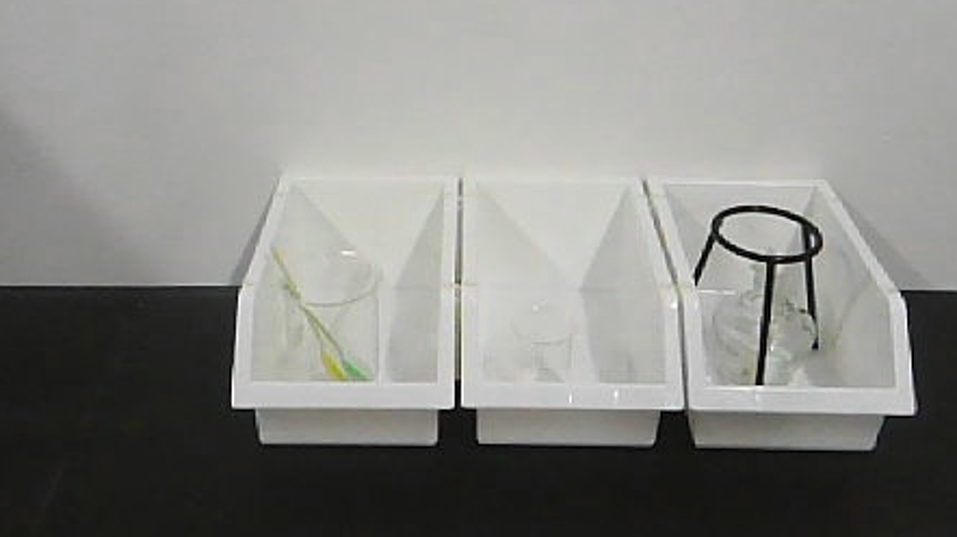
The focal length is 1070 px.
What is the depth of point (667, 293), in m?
0.77
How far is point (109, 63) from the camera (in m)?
0.88
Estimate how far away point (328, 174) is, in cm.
91.7
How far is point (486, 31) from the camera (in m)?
0.87
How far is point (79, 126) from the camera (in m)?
0.91
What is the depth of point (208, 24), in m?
0.86
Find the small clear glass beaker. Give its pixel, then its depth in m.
(540, 345), 0.867 m
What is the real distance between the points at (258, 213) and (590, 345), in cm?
30.9
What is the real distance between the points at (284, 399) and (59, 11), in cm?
37.5
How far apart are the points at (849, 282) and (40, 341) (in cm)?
67.2
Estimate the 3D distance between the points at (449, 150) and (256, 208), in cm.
17.8
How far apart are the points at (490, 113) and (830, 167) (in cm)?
29.7
